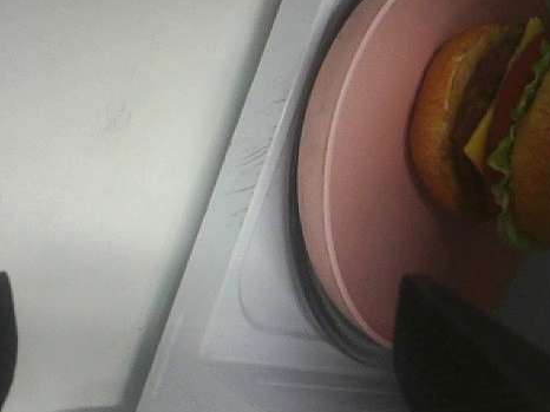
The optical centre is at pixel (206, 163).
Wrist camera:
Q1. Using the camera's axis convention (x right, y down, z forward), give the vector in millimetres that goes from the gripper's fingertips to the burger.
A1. (134, -44, 155)

